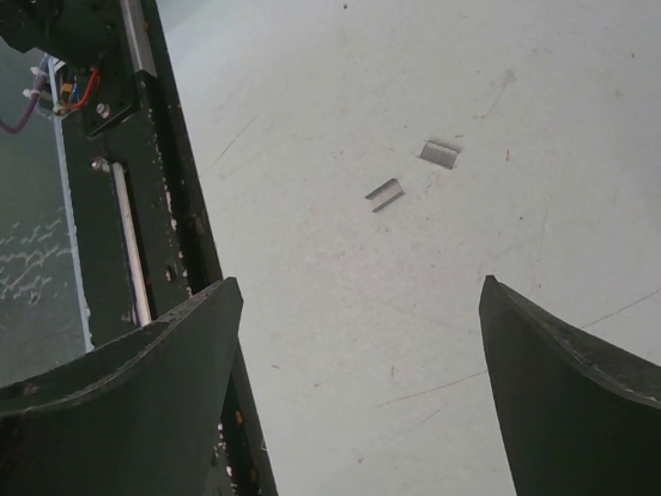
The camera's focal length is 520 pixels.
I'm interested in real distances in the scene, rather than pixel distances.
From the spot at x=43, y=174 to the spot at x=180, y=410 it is 21.6 in.
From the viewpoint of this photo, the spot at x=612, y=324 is 11.5 in away.
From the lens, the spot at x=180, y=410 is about 4.1 in away.
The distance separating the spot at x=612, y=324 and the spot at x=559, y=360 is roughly 9.4 in.
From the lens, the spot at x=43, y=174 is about 22.3 in away.
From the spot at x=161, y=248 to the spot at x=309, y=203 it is 6.0 in.
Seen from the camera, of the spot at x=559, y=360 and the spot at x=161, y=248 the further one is the spot at x=161, y=248.
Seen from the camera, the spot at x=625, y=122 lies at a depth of 12.0 in.
